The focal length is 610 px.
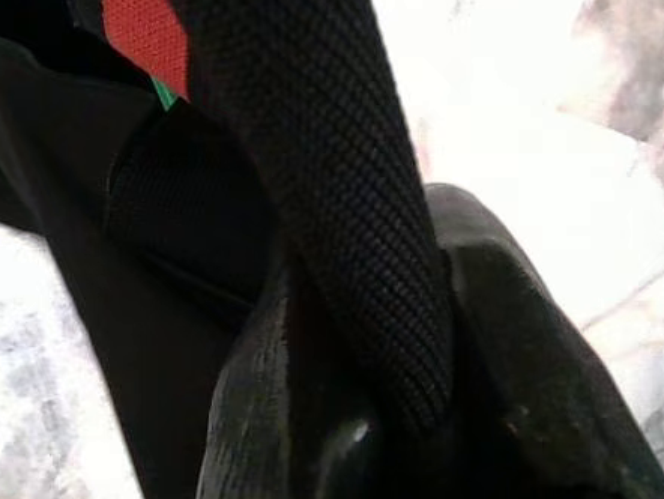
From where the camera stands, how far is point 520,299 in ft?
0.209

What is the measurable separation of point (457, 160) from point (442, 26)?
7.26 inches

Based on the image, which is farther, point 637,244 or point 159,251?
point 637,244

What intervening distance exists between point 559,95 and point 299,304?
37.31 inches

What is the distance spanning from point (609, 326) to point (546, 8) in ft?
1.738

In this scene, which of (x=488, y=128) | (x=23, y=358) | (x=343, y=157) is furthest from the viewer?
(x=488, y=128)

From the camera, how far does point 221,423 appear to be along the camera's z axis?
5.7 cm

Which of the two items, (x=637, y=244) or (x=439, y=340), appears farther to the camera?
(x=637, y=244)

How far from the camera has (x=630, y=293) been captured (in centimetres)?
105.9

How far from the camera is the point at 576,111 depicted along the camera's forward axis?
934 millimetres

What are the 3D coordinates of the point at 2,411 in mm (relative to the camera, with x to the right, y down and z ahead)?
(-375, 184, 664)

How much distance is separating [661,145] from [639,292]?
24.7 centimetres

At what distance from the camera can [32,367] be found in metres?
0.668

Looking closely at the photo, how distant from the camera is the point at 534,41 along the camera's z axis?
87.9 centimetres

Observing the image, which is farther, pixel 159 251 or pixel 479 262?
pixel 159 251

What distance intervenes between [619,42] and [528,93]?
182mm

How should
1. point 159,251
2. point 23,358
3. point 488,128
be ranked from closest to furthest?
1. point 159,251
2. point 23,358
3. point 488,128

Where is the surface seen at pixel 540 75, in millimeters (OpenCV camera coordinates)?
(301, -253, 895)

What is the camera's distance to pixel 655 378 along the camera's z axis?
1.128 meters

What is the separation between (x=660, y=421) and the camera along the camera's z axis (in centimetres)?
115.9

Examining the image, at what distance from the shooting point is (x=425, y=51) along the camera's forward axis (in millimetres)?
816

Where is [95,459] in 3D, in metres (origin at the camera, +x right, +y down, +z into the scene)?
(-0.288, 0.255, 0.723)

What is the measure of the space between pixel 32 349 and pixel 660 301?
999mm
